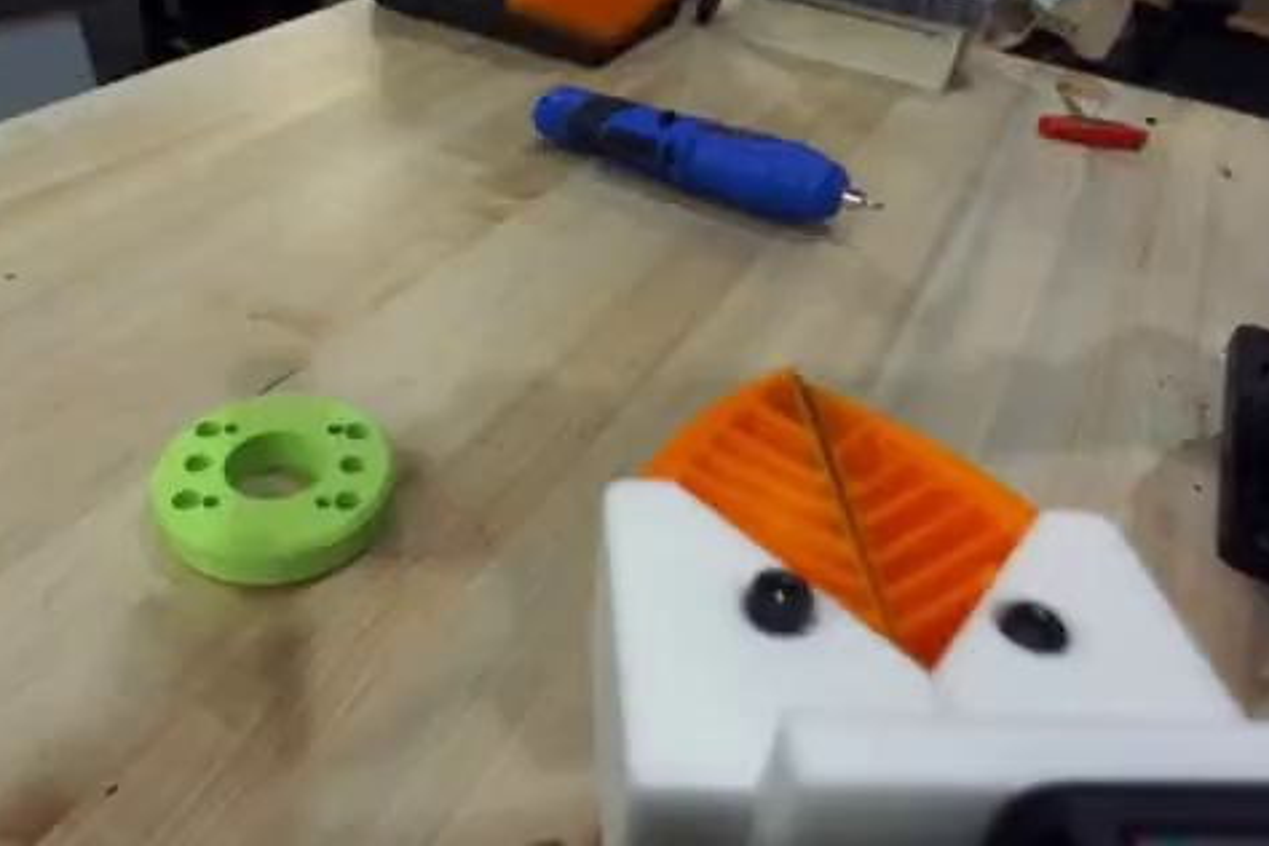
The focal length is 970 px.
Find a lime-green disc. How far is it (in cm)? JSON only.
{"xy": [274, 475], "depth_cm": 39.3}
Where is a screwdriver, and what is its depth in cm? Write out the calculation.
Location: (742, 167)
Endpoints: (534, 118), (869, 202)
Apparent size = sqrt((869 - 534)**2 + (202 - 118)**2) = 345 px
True size ~ 22.4 cm
Distance = focal length * true size / apparent size = 970 * 22.4 / 345 = 63.0 cm
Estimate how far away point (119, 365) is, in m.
0.441
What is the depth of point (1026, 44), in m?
1.456
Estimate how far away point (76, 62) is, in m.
1.447
